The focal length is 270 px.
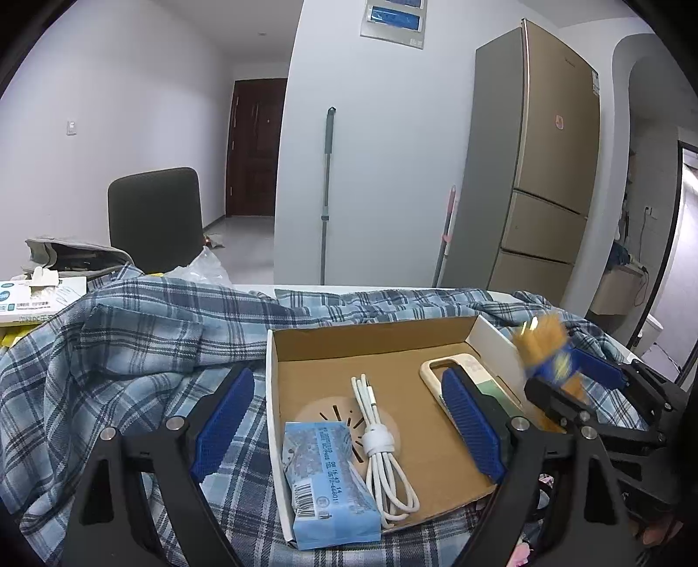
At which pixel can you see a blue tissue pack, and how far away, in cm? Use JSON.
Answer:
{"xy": [327, 479], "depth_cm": 10.7}

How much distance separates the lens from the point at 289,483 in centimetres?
11.1

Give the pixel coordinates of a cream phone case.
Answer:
(436, 371)

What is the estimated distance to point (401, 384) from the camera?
0.24m

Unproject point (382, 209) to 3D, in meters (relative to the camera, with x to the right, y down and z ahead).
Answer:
(0.173, -0.431, 1.307)

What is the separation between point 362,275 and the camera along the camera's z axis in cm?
146.2

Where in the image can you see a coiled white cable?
(383, 454)

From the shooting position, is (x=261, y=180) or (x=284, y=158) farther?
(x=261, y=180)

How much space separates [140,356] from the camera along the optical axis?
174 mm

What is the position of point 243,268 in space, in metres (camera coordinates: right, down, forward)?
(-0.934, -0.228, 2.252)

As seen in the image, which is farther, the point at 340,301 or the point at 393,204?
the point at 393,204

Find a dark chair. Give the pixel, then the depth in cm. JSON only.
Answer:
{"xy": [155, 218], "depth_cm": 69.7}

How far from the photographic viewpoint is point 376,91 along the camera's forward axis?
1.02 m

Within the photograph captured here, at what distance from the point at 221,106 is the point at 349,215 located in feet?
9.93

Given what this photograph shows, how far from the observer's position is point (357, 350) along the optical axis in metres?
0.27

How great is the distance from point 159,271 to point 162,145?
6.049 feet

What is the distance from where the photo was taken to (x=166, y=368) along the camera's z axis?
0.597 ft

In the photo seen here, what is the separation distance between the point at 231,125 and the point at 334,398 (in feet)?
13.78

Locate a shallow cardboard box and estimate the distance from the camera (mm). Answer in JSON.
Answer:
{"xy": [305, 349], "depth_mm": 253}

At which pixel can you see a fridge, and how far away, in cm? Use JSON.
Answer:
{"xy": [546, 174], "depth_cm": 77.4}

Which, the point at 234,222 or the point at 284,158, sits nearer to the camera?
the point at 284,158

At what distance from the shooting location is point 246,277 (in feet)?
7.00

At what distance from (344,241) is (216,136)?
2.86 meters
